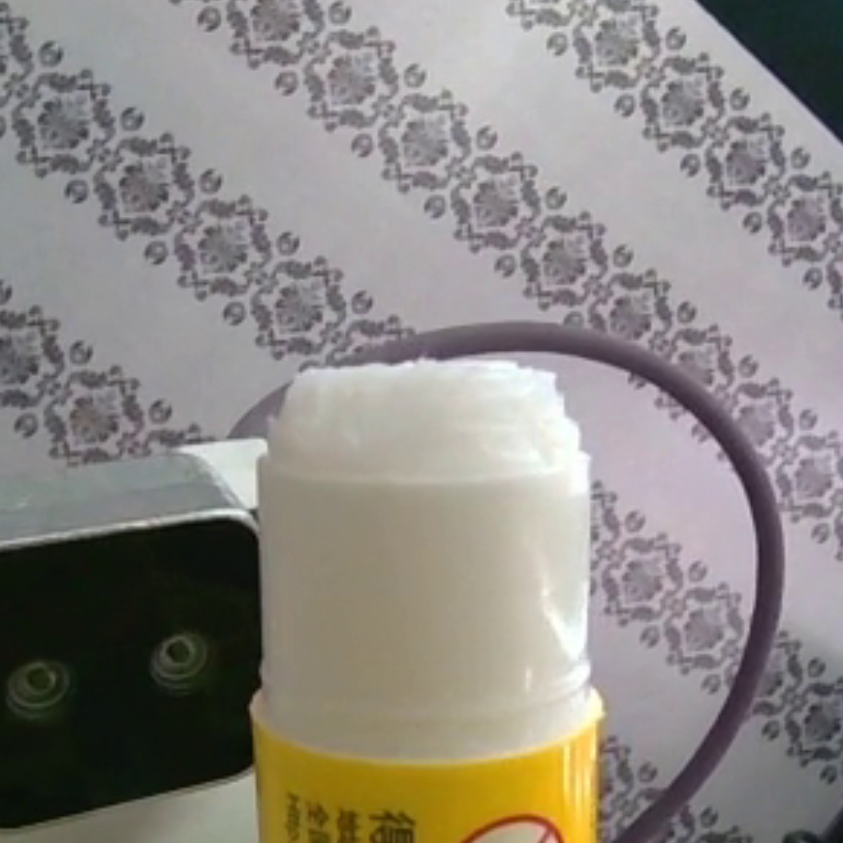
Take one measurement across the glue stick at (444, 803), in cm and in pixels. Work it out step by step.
Real size ≈ 2.3 cm
Opposite edges: (260, 803), (594, 803)
Apparent size = 594 - 260 = 334 px
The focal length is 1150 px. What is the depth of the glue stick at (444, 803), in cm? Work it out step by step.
Distance from the camera = focal length · real size / apparent size = 1150 · 2.3 / 334 = 7.9 cm
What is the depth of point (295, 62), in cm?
71.3
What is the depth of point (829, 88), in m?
3.360
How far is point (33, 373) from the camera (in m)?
0.706
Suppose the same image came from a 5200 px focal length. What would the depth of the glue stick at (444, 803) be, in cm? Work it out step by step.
Distance from the camera = focal length · real size / apparent size = 5200 · 2.3 / 334 = 35.8 cm
